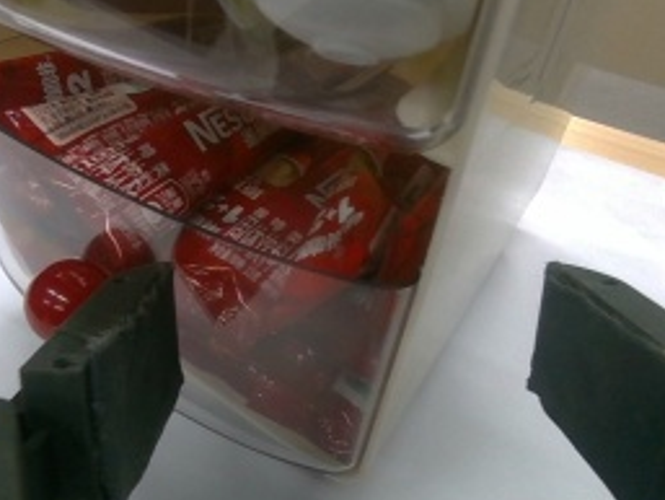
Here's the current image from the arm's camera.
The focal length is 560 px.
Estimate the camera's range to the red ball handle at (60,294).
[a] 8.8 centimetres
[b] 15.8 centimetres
a

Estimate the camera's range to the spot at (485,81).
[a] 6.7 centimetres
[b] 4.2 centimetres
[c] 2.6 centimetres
a

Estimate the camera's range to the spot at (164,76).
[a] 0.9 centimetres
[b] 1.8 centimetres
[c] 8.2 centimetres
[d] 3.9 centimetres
c

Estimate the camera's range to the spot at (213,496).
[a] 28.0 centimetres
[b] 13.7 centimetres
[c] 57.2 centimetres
b

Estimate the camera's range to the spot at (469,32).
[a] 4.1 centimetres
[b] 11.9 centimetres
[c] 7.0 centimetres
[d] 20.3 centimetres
c

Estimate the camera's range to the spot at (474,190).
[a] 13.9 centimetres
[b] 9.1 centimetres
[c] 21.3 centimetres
b

